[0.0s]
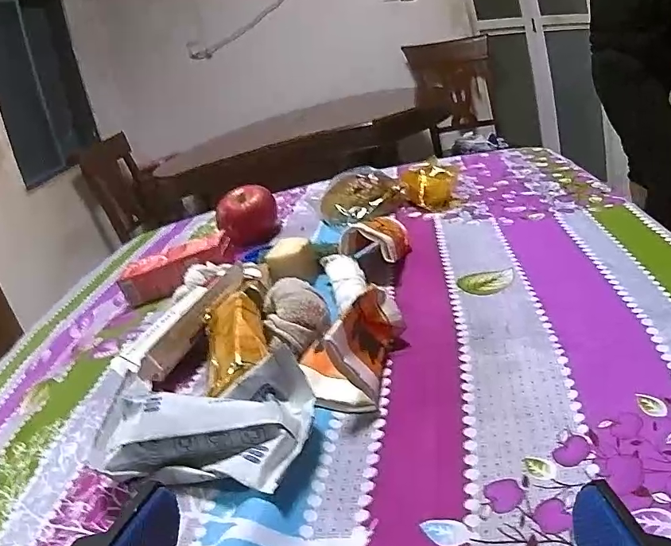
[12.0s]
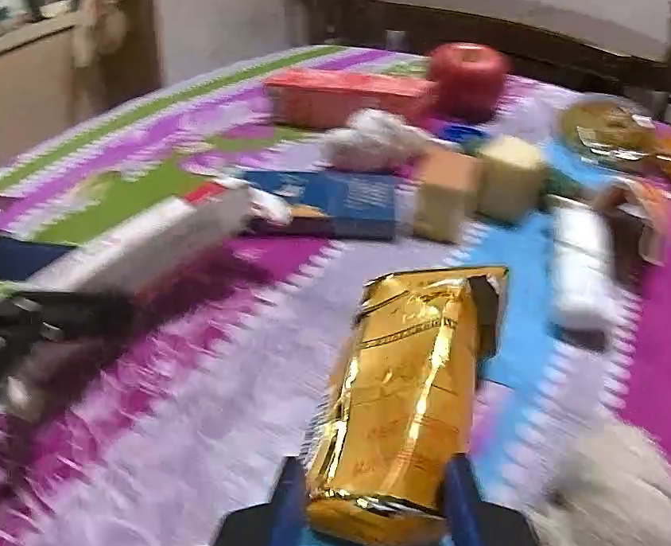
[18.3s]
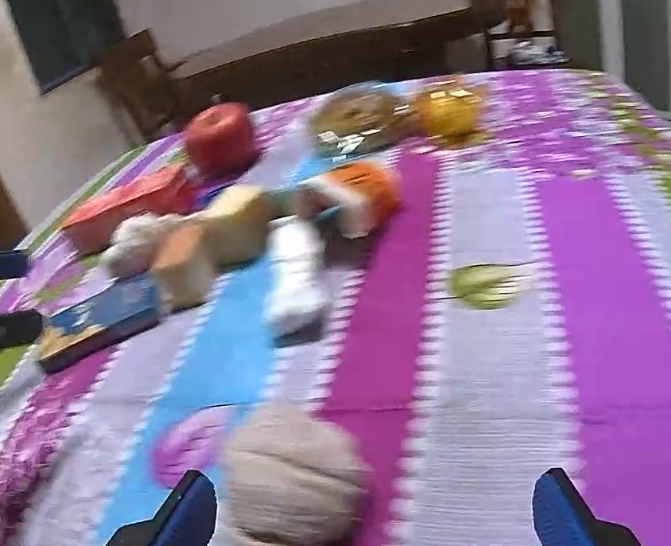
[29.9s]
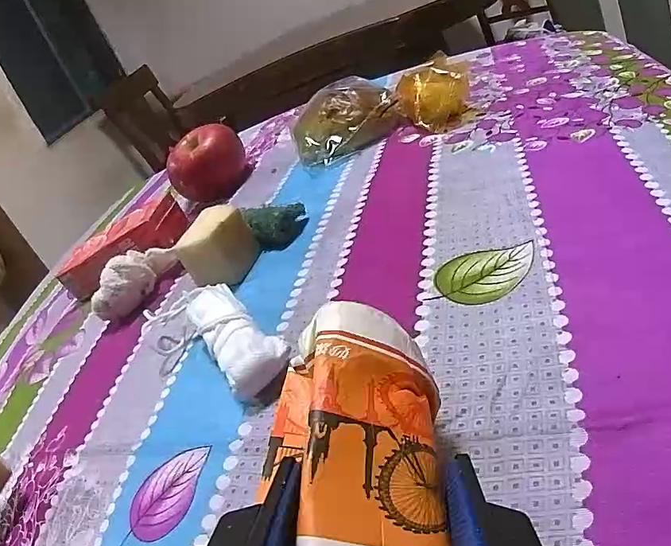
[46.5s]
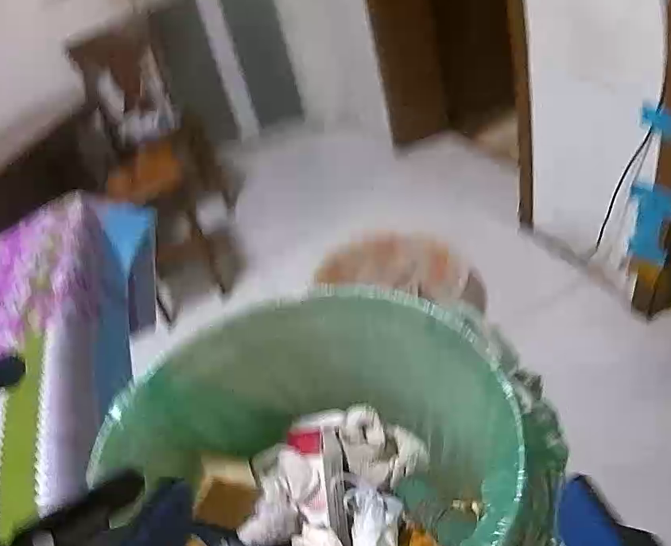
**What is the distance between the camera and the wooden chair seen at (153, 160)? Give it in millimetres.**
1565 mm

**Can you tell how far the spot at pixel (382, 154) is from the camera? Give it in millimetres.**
2203 mm

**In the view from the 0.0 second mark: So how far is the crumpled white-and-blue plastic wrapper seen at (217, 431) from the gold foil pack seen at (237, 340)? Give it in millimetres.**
88 mm

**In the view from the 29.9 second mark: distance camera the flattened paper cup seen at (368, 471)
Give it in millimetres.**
104 mm

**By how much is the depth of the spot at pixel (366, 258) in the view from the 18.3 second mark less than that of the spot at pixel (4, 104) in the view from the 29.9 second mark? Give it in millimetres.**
1154 mm

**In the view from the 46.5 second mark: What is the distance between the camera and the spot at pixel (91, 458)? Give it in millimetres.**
251 mm

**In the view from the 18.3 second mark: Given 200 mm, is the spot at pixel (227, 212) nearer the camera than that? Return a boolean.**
false

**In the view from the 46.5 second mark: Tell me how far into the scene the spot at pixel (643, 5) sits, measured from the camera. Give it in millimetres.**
760 mm

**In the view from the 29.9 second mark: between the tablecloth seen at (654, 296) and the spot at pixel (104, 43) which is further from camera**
the spot at pixel (104, 43)

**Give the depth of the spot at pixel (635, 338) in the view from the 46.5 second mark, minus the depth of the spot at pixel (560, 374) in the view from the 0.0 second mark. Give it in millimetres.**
839 mm

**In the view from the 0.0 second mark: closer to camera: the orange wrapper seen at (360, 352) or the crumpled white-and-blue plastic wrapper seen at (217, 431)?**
the crumpled white-and-blue plastic wrapper

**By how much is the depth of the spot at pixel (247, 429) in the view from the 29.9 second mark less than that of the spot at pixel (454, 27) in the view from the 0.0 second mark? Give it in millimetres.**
2024 mm

